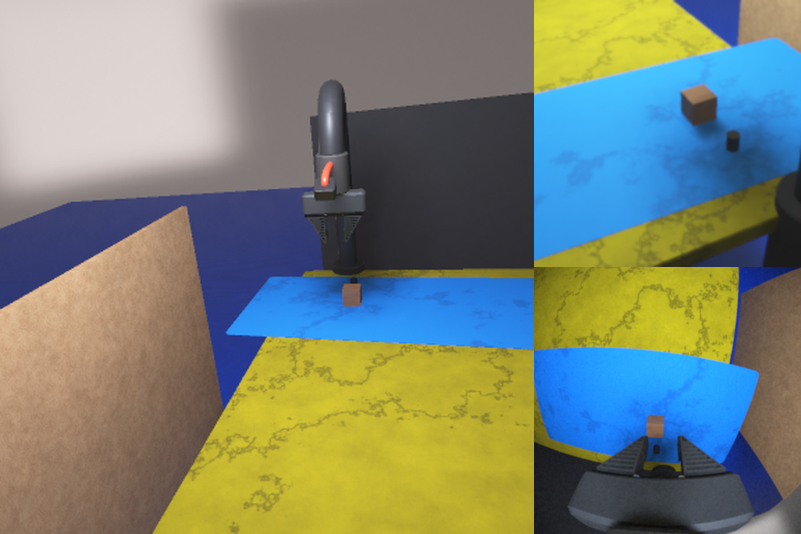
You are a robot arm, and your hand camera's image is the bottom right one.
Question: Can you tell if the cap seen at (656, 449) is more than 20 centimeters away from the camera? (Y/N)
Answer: Y.

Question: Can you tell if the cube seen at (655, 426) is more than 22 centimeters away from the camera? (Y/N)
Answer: Y.

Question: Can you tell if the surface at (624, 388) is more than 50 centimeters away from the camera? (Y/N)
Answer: N.

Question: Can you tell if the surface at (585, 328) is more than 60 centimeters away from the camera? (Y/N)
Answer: N.

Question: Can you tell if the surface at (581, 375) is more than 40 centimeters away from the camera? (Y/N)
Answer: N.

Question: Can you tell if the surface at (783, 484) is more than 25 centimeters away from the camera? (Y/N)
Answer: Y.

